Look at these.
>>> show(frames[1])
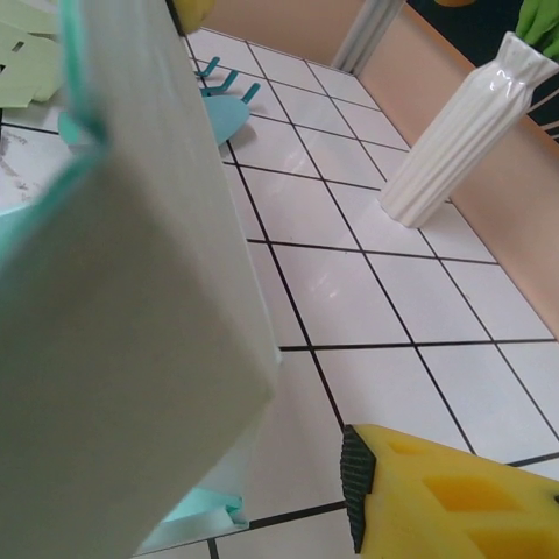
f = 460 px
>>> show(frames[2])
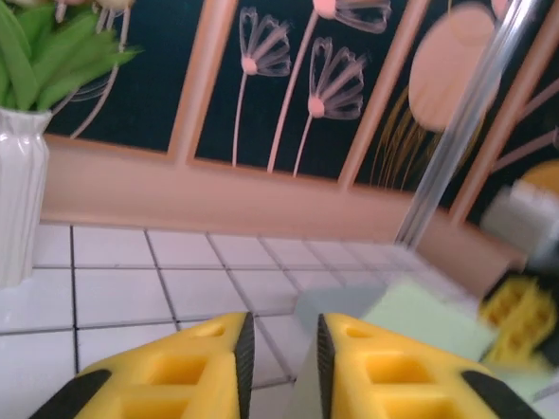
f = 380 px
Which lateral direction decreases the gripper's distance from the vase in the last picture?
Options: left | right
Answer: left
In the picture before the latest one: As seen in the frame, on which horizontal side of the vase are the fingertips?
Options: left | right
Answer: left
